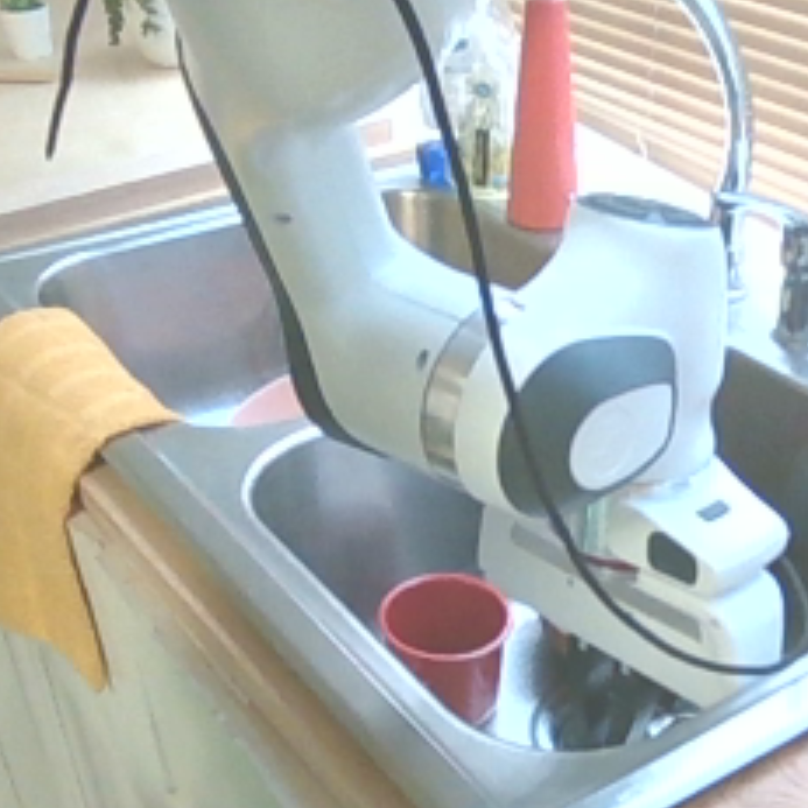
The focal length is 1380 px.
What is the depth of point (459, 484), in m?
0.62
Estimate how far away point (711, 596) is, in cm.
67.8
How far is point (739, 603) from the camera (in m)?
0.69
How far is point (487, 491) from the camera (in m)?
0.61
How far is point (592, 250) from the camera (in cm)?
61.9
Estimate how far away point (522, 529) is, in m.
0.79
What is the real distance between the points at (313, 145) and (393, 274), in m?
0.09
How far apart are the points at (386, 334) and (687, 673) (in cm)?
24.0
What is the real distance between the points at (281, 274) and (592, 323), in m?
0.14
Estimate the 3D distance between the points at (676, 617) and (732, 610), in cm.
4.4
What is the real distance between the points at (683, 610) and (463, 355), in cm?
19.5
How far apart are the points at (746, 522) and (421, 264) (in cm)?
20.5
